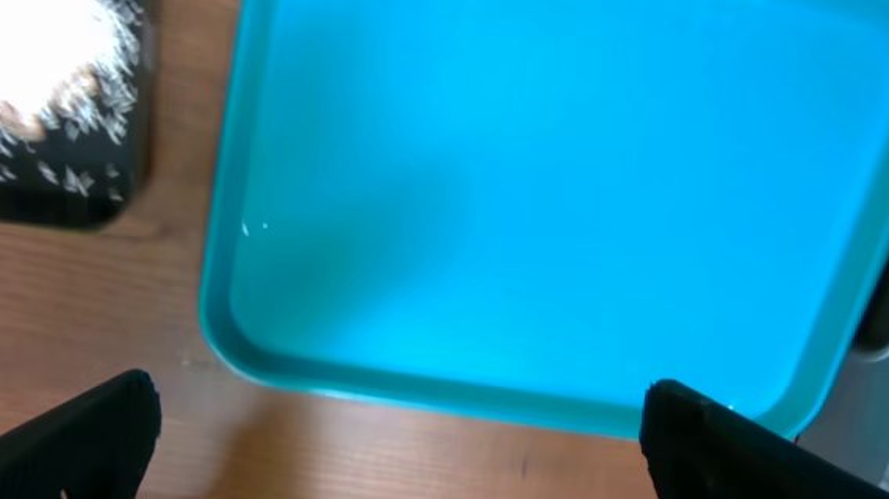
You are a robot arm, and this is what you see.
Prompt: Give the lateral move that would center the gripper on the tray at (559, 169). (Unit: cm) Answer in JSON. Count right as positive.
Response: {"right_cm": 9.5}

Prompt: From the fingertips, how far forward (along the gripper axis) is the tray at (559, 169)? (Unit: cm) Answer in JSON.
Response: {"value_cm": 21.6}

